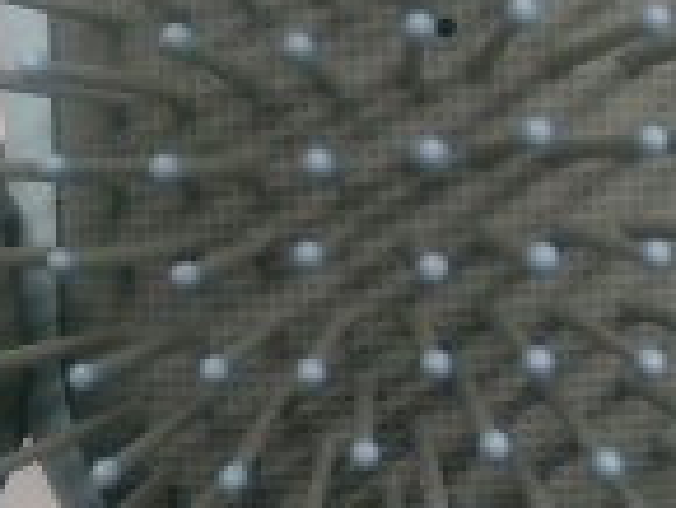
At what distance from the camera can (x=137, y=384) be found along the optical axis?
90 mm

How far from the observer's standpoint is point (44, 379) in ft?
0.295

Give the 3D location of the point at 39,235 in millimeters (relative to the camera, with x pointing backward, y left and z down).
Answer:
(-92, 27, -2)

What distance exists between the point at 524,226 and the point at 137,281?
0.034 metres

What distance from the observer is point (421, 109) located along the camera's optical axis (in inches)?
3.45

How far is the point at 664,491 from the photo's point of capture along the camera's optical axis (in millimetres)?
92

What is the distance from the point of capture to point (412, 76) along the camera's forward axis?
0.086 m

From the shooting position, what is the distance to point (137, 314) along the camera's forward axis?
0.091 meters

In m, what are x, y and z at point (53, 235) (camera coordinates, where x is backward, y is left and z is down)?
(-0.092, 0.026, -0.002)

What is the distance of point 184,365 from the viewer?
0.300ft

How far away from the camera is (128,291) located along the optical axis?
89 millimetres

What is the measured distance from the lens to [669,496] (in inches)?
3.62

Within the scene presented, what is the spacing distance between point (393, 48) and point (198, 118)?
1.8cm

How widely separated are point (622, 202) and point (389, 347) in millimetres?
24

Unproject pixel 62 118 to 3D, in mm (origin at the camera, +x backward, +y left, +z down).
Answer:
(-92, 25, -12)
